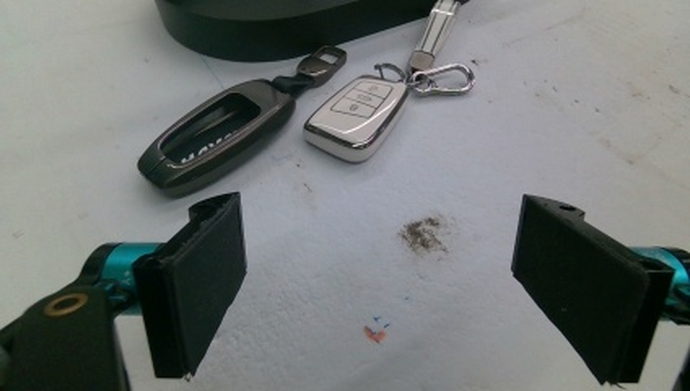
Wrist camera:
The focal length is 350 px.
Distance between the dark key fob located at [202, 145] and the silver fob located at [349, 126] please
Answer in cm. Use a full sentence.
Measured in 3D, the distance from the dark key fob located at [202, 145] to the silver fob located at [349, 126] is 7.8 centimetres.
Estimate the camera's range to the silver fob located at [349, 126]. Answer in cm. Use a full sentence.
The z-distance from the camera to the silver fob located at [349, 126] is 19.0 centimetres.
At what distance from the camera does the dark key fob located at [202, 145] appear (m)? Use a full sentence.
In this image, the depth of the dark key fob located at [202, 145] is roughly 0.185 metres.
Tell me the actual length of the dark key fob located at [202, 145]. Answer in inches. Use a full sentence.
Lengthwise, the dark key fob located at [202, 145] comes in at around 3.3 inches.
